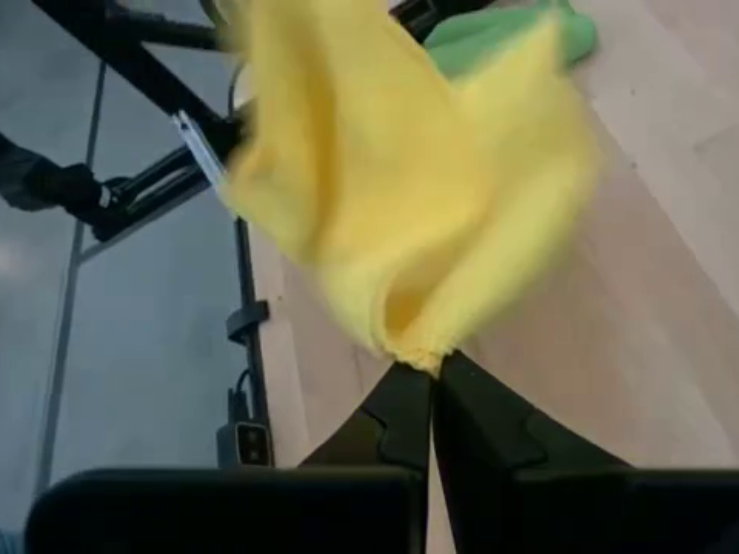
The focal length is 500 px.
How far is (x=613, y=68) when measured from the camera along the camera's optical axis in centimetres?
48.9

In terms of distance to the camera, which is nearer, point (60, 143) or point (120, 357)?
point (120, 357)

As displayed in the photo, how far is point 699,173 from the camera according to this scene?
0.411 metres

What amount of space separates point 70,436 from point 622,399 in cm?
209.3

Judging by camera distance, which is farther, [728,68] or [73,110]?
[73,110]

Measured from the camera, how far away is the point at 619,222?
1.399 feet

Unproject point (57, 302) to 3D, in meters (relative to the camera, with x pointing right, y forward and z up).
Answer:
(-1.424, 2.273, -0.117)

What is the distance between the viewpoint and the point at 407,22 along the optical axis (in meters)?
0.634

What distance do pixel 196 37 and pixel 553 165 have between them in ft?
1.811

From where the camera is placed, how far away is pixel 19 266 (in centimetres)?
255.9

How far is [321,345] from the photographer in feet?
1.724

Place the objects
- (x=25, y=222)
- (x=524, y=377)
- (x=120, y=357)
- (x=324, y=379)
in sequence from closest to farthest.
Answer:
1. (x=524, y=377)
2. (x=324, y=379)
3. (x=120, y=357)
4. (x=25, y=222)

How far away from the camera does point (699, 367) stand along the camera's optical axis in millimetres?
357

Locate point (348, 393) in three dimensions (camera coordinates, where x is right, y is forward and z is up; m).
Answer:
(-0.020, 0.487, -0.114)

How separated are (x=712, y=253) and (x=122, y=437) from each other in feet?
6.203

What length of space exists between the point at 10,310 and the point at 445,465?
2945 mm

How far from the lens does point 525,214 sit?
0.139m

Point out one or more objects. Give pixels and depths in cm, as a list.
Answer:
- yellow towel (413, 353): 9.9 cm
